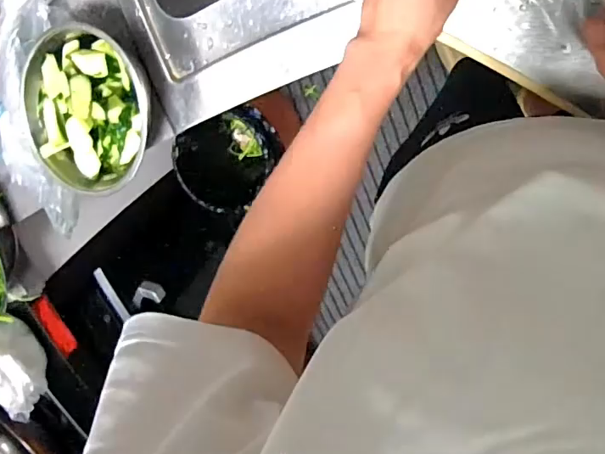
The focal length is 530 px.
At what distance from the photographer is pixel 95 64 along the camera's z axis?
51.9 cm

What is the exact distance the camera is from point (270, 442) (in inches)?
7.68

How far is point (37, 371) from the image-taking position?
2.693 ft

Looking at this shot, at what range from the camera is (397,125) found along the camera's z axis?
2.015 feet

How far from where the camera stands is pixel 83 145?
539 millimetres

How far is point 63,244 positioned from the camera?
0.91 meters

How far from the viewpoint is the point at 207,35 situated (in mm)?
505

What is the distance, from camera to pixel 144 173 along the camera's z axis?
1138 mm

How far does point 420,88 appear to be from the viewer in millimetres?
590
